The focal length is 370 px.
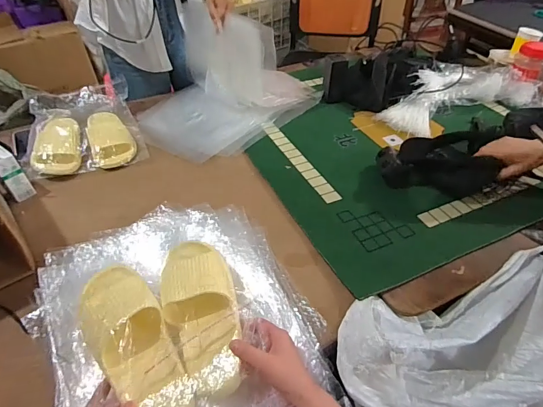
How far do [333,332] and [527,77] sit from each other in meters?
1.12

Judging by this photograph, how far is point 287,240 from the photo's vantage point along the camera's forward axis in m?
0.74

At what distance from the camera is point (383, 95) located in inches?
43.51

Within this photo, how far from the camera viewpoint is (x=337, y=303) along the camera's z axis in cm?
62.4

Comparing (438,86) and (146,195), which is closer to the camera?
(146,195)

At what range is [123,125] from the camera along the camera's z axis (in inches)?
40.38

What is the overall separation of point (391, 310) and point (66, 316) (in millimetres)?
526

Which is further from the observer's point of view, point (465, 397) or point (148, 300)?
point (465, 397)

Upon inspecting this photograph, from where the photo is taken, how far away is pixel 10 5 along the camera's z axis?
2.11 meters

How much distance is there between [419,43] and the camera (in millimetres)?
1492

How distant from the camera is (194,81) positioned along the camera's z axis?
1.24 m

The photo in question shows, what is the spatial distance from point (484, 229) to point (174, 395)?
69.1cm

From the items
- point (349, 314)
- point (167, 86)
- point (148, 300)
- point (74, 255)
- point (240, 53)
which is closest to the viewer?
point (148, 300)

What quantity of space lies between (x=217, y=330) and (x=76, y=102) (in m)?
0.90

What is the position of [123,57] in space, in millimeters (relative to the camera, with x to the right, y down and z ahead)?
(-463, -458, 1186)

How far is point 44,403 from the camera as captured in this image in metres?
0.57

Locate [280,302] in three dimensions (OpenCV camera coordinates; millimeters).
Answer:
(16, 167, 609)

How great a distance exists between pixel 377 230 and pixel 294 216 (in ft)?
0.59

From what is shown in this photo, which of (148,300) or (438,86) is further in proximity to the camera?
(438,86)

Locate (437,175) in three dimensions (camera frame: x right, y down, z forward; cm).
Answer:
(37.3, -6.3, 81.2)

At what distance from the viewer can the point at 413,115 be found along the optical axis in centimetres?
103.7

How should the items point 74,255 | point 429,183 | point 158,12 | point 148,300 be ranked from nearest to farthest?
point 148,300 < point 74,255 < point 429,183 < point 158,12

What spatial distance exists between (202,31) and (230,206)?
0.68 m
